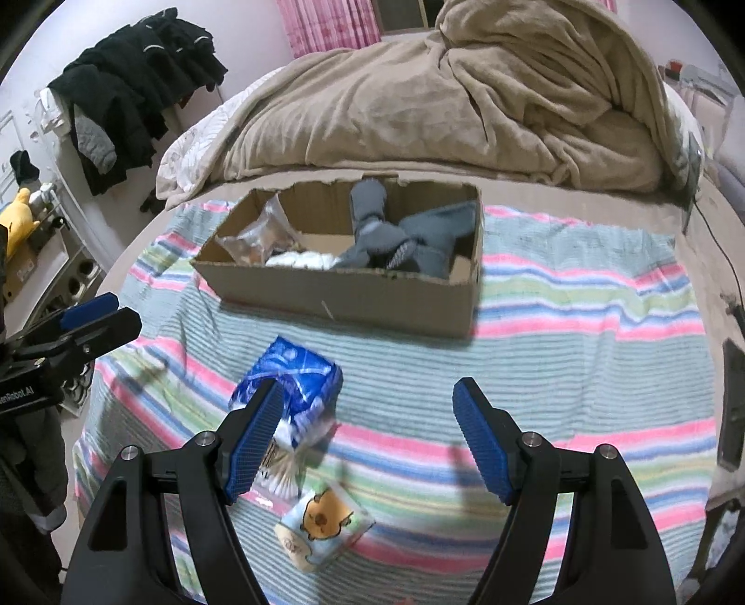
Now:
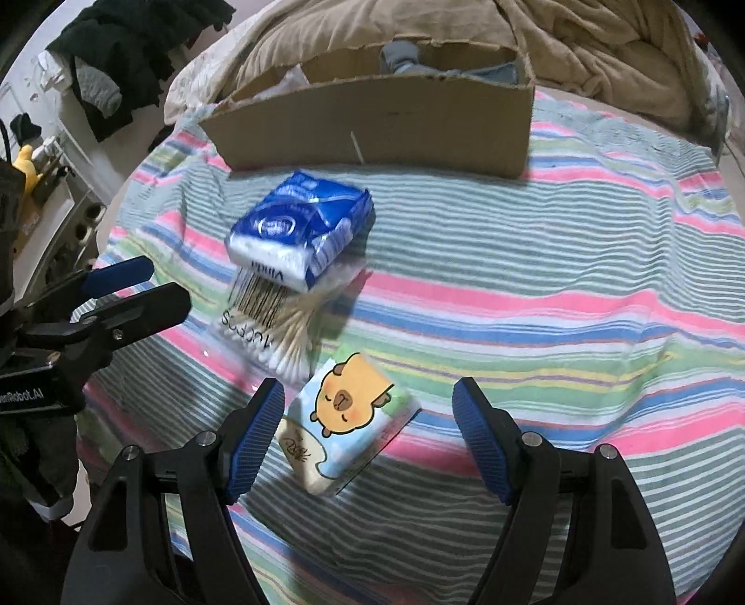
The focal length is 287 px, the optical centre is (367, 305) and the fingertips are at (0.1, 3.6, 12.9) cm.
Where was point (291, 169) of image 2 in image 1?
[274, 318]
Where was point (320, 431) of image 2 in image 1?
[306, 536]
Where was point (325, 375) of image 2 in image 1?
[308, 500]
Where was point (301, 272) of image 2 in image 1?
[288, 440]
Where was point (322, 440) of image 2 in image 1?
[308, 541]
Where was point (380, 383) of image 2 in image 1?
[345, 510]
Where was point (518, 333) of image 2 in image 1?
[447, 475]
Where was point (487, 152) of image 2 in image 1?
[435, 324]
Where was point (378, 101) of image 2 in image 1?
[342, 287]
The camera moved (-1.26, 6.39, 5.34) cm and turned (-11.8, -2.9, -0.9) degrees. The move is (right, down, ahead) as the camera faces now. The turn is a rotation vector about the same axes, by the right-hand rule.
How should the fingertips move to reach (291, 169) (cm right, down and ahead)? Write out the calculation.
Match in image 1: (274, 318)
Lens distortion: too large to triangulate
Depth by eye ≈ 20.4 cm
Right of the camera ≈ -6.1 cm
Down from the camera ≈ -10.8 cm
From the fingertips = (right, down, depth) − fingertips = (-6.1, -10.8, 20.4) − (0.1, 3.6, 12.9) = (-6.2, -14.4, 7.5) cm
Would closing now pinch that exact spot? no
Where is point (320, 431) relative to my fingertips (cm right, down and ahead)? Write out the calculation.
Match in image 1: (306, 536)
Lens distortion: too large to triangulate
Depth by eye ≈ 11.4 cm
Right of the camera ≈ -2.1 cm
Down from the camera ≈ 5.4 cm
From the fingertips = (right, down, depth) − fingertips = (-2.1, 5.4, 11.4) − (0.1, 3.6, 12.9) = (-2.2, 1.8, -1.5) cm
Would closing now pinch that exact spot? maybe
